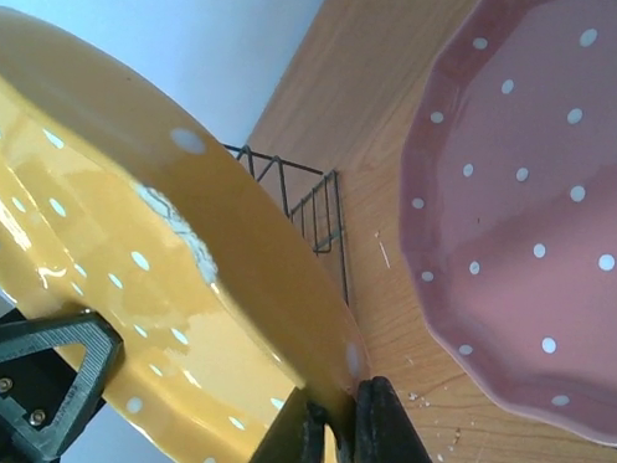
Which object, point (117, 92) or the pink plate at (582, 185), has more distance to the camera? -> the pink plate at (582, 185)
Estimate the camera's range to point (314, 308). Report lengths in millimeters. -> 91mm
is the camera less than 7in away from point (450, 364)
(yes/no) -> no
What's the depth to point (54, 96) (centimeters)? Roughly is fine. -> 9cm
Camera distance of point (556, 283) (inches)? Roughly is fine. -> 8in
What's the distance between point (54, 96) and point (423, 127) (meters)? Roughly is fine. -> 0.21m
